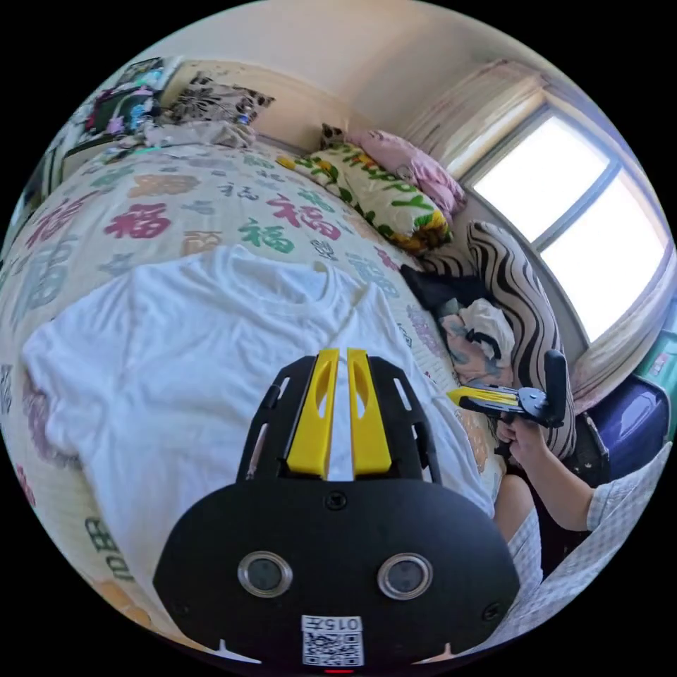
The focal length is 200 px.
1. Which is more close to camera, the surface at (x=287, y=199) or the surface at (x=356, y=228)?
the surface at (x=287, y=199)
2. Looking at this photo, what's the depth of the surface at (x=446, y=470)?
around 11.3 inches
3. How far back from the lens is the surface at (x=364, y=211)?
around 31.7 inches
4. Estimate depth: the surface at (x=416, y=259).
around 37.2 inches
5. The surface at (x=319, y=300) or the surface at (x=298, y=473), farther from camera?
the surface at (x=319, y=300)
